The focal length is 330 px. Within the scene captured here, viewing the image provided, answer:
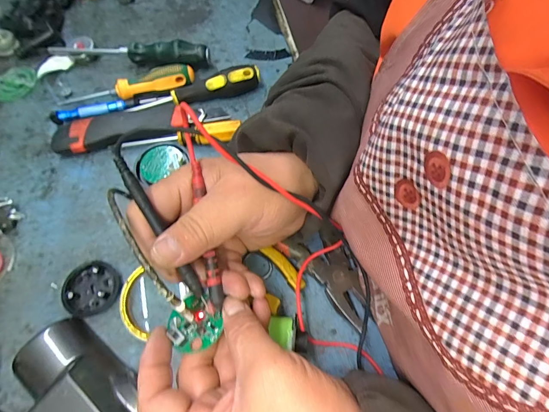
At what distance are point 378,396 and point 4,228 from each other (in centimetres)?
36.3

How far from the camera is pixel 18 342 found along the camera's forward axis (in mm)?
288

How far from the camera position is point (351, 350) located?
10.82 inches

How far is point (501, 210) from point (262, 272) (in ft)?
0.699

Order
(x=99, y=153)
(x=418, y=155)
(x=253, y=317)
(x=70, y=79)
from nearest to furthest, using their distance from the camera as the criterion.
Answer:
1. (x=418, y=155)
2. (x=253, y=317)
3. (x=99, y=153)
4. (x=70, y=79)

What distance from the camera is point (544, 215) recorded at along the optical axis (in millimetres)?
110

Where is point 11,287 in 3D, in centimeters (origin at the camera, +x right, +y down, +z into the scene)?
(-24.2, 7.5, 30.7)

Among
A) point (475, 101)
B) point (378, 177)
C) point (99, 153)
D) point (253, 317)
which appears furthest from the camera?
point (99, 153)

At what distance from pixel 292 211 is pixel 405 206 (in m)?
0.076

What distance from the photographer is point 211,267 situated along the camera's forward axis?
0.223 m

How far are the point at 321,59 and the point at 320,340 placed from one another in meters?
0.244

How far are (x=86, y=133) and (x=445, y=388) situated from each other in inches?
14.99

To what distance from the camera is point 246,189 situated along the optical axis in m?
0.210

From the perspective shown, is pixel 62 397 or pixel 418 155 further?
pixel 62 397

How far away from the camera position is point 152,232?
0.682 ft

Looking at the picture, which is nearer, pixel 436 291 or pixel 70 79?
pixel 436 291

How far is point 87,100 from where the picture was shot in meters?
0.385

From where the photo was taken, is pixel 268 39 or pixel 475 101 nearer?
pixel 475 101

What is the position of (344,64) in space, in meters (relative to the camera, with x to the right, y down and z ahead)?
(0.060, -0.122, 0.288)

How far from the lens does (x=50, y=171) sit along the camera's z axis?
35.7 centimetres

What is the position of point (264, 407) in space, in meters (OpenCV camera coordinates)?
(-0.005, 0.103, 0.172)

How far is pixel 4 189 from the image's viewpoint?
351 millimetres

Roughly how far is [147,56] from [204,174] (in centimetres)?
26.6
